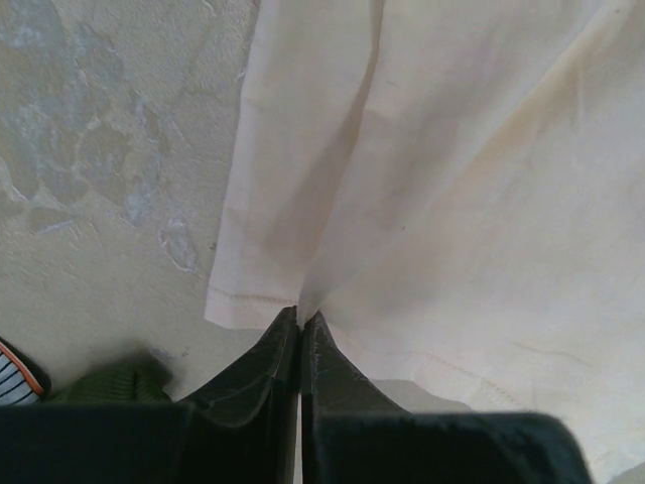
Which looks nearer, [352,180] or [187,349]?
[352,180]

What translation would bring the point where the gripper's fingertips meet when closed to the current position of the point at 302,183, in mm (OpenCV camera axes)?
(-1, -46, 6)

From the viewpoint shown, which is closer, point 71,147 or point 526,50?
point 526,50

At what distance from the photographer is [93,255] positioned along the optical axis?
7.08 inches

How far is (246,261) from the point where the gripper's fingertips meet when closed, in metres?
0.039

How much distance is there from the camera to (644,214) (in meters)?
0.136

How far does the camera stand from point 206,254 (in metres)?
0.174

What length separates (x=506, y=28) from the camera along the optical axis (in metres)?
0.118

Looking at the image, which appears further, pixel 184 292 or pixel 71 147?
pixel 184 292

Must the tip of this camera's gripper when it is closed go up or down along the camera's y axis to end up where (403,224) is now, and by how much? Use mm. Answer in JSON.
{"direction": "up", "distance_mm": 31}

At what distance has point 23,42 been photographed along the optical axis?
140 mm

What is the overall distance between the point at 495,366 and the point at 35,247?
0.196 meters

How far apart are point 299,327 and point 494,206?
7.5 cm

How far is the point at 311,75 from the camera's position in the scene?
0.136 meters

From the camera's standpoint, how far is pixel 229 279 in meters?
0.179

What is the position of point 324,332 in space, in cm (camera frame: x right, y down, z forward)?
(0.0, 2.4, 11.6)

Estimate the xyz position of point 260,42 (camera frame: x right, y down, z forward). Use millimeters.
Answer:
(-19, -61, 133)

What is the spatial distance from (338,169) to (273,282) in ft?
0.183

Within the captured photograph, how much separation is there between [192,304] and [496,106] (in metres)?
0.140

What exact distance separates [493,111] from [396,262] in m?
0.059

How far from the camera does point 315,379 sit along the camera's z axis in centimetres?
8.5

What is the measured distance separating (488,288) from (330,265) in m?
0.059

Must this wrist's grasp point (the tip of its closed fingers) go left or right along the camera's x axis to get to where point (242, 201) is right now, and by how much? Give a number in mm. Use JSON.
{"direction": "left", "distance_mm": 23}

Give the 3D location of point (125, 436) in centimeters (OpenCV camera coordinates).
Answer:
(-1.4, 1.4, 3.2)

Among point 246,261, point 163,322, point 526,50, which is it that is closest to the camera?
point 526,50

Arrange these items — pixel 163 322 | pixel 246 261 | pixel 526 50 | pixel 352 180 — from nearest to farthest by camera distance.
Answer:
pixel 526 50, pixel 352 180, pixel 246 261, pixel 163 322

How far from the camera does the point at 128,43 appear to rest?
13.7cm
